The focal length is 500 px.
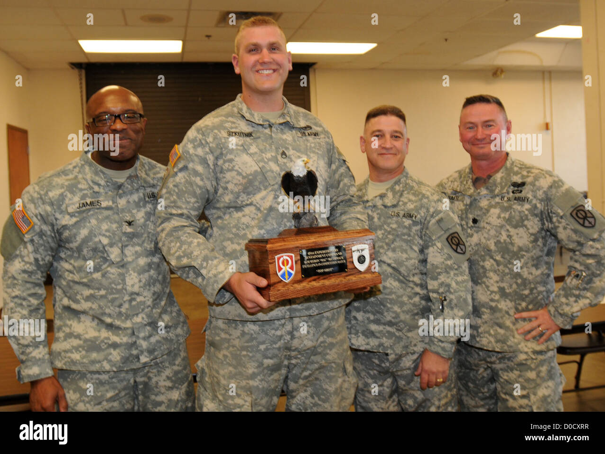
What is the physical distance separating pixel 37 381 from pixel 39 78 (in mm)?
7340

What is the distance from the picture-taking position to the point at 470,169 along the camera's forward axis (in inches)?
91.6

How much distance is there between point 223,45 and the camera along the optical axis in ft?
22.8

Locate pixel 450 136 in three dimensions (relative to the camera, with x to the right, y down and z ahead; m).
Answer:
(2.80, -1.71, 9.37)

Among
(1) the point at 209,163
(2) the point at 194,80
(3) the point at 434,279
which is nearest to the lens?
(1) the point at 209,163

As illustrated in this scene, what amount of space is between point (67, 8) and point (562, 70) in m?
8.98

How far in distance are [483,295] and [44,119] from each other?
25.2 ft

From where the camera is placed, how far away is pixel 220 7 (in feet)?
17.6

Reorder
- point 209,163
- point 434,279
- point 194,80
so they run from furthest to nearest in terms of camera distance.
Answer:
point 194,80 > point 434,279 > point 209,163

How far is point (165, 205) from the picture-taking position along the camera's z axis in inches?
63.0

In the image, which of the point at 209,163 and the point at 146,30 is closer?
the point at 209,163

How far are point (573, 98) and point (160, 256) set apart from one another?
1039 cm

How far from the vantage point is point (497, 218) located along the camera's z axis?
213 centimetres

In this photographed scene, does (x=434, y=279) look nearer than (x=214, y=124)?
No

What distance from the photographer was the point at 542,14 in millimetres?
6228

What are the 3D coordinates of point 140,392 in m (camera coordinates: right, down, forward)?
(-0.60, 0.62, 1.85)

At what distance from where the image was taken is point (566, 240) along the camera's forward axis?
202cm

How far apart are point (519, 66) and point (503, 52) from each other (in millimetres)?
700

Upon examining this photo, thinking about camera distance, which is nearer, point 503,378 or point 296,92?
point 503,378

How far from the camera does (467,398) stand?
7.42 ft

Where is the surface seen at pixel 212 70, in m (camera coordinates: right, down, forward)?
(-1.46, -2.54, 8.06)

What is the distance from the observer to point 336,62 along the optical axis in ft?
27.0

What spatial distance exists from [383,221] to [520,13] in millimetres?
5195
